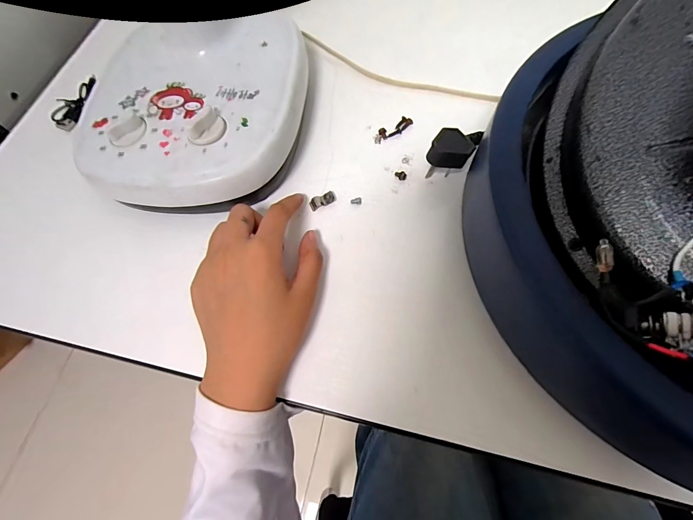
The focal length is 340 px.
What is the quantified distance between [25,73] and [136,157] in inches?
14.69

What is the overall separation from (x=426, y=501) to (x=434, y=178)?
1.137ft

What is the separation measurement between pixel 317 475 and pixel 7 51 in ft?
3.134

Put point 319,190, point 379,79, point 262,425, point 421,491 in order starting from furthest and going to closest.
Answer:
point 421,491 → point 379,79 → point 319,190 → point 262,425

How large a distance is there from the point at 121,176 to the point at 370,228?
7.64 inches

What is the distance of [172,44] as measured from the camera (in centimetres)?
30.6

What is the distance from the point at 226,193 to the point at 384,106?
0.176 metres

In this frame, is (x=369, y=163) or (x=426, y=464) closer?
(x=369, y=163)

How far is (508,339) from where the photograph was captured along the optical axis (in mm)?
204

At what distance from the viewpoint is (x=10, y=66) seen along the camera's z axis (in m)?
0.428

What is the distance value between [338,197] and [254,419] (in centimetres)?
17.8

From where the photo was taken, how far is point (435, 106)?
1.047 feet

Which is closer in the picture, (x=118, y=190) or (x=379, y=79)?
(x=118, y=190)

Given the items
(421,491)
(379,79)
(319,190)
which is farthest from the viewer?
(421,491)

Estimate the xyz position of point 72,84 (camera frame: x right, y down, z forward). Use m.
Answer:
(-0.287, -0.184, 0.353)

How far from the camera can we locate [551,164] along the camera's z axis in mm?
223

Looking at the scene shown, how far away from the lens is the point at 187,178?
25.0 cm

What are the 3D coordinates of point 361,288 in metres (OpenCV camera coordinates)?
(0.011, 0.021, 0.253)

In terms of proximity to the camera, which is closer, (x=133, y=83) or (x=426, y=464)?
(x=133, y=83)

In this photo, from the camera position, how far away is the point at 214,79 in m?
0.282

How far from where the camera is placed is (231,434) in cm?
19.1

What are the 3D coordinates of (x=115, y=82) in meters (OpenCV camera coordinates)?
(-0.204, -0.157, 0.299)

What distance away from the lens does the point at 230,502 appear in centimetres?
19.2
